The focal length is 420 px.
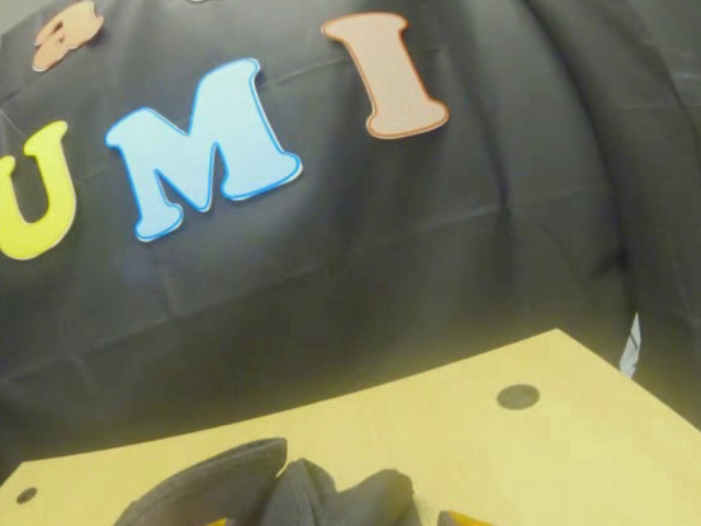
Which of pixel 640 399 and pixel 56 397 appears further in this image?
pixel 56 397

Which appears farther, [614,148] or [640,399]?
[614,148]

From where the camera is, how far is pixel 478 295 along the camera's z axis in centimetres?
77.0

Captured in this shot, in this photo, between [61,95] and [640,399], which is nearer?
[640,399]

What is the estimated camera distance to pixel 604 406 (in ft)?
1.221

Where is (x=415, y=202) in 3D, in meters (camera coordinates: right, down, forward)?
(0.118, -0.129, 0.735)

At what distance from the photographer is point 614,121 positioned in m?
0.609

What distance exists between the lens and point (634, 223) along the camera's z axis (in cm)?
64.2

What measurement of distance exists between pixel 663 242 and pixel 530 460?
52.9cm

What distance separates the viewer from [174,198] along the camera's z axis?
70.2 cm

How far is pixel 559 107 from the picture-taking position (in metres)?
0.704

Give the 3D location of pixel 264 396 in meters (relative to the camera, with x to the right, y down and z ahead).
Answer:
(-0.167, 0.289, 0.732)

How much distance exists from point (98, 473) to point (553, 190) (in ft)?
3.448

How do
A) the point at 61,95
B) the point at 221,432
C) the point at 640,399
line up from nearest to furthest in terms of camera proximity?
the point at 640,399 → the point at 221,432 → the point at 61,95

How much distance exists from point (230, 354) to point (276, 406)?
15.0cm

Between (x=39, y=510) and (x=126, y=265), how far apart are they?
56.6 cm

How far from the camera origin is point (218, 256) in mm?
704

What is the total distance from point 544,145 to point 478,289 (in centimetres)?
36.4

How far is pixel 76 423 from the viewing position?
2.517ft

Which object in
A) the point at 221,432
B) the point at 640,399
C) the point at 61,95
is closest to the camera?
the point at 640,399

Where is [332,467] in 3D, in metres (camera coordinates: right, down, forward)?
(-0.019, 0.266, 0.414)

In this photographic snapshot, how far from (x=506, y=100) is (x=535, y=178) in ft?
0.609

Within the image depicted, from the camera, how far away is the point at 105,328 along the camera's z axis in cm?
73.7
